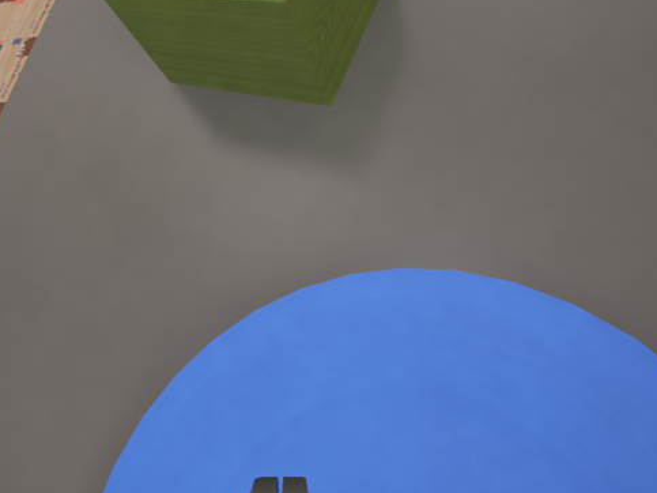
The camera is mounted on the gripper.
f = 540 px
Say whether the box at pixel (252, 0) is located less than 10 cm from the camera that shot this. No.
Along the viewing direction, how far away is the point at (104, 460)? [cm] 26 cm.
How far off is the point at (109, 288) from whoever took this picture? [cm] 30 cm.
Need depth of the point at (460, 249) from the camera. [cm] 25 cm.
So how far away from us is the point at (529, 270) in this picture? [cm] 24 cm.
